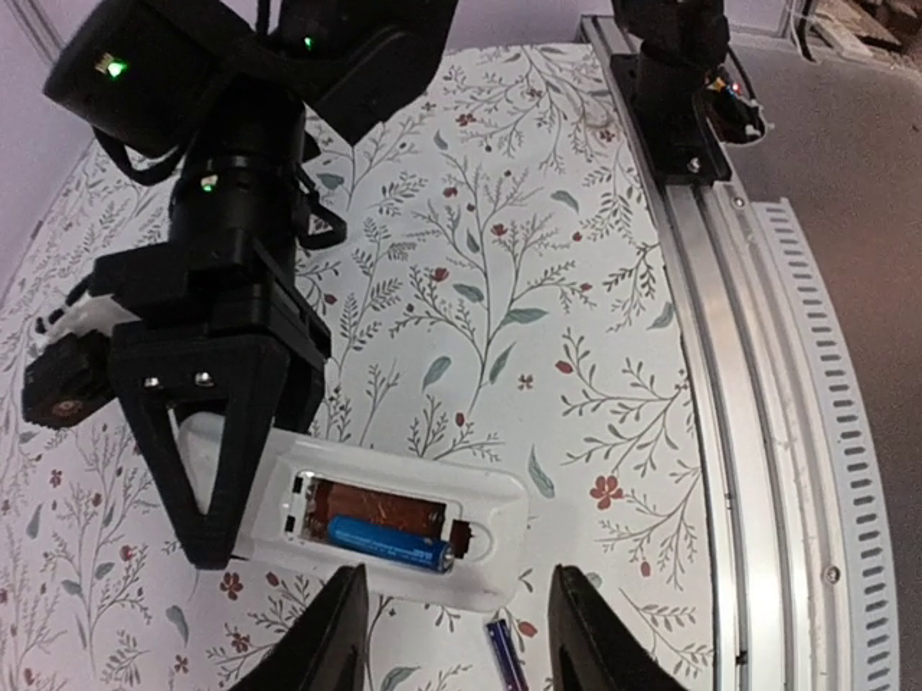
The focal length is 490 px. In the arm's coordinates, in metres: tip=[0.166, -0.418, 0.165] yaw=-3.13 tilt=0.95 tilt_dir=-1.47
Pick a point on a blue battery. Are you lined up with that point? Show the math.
Blue battery: pixel (360, 536)
Going straight down, the gripper lands at: (481, 591)
Offset right in the picture ≈ -0.037 m
Offset up in the picture ≈ 0.016 m
Picture right, in the arm's axes = (cos(yaw), sin(yaw)) = (cos(-3.13), sin(-3.13)) = (-1.000, -0.012)
Picture up, in the arm's axes = (-sin(yaw), cos(yaw)) = (0.012, -1.000)
Move = offset right · picture right + offset up · picture up = -0.037 · (-1.000, -0.012) + 0.016 · (0.012, -1.000) = (0.037, -0.016) m
Goal = tip + move = (0.166, -0.418) + (0.037, -0.016) = (0.203, -0.434) m
Length of the move = √(0.037² + (-0.016)²) = 0.040 m
Lined up (within 0.02 m)? 0.040 ≥ 0.02, so no
